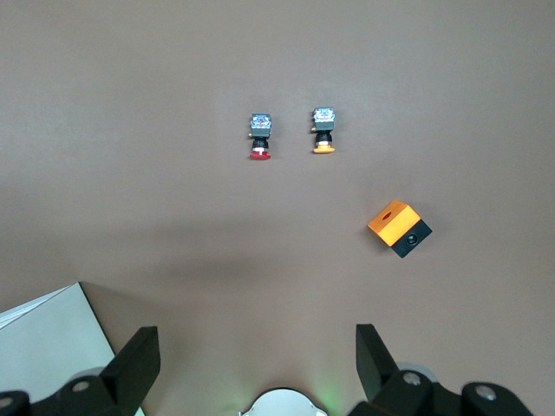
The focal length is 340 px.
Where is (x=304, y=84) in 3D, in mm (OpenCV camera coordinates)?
(46, -227, 608)

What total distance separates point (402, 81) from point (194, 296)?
0.572m

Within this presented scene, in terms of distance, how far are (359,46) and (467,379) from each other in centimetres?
70.5

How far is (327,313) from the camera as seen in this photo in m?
0.679

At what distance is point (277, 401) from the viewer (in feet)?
2.233

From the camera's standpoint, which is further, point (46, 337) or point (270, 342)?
point (270, 342)

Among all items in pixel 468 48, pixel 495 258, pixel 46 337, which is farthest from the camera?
pixel 495 258

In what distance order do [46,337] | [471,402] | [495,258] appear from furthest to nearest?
1. [495,258]
2. [46,337]
3. [471,402]

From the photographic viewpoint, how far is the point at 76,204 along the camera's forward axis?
0.647m

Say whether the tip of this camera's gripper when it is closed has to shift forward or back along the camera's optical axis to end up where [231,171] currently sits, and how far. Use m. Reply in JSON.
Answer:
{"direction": "forward", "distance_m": 0.471}

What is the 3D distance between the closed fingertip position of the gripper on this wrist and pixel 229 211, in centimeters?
49.4

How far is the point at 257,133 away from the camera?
596 millimetres

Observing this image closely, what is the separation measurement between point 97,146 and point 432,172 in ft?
2.082

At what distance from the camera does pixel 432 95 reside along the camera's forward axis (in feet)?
2.001

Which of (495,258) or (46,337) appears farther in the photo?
(495,258)

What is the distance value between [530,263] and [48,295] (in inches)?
37.30

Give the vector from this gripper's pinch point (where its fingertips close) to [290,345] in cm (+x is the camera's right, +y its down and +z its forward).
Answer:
(3.4, 22.1, 52.7)

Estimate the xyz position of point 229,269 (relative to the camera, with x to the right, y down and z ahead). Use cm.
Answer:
(-9.9, 11.8, 66.5)

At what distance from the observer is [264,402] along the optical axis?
68.8 cm

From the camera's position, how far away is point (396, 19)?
1.932ft

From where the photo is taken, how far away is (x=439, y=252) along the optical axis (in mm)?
657

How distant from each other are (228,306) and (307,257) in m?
0.188

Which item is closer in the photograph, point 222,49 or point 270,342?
point 222,49

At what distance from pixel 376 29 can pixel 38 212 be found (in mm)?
724

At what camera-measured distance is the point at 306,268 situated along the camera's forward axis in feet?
2.180

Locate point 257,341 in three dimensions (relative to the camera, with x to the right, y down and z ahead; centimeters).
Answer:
(-4.4, 27.1, 68.9)

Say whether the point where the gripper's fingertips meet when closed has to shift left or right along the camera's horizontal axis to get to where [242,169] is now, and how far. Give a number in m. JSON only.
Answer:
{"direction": "left", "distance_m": 0.059}
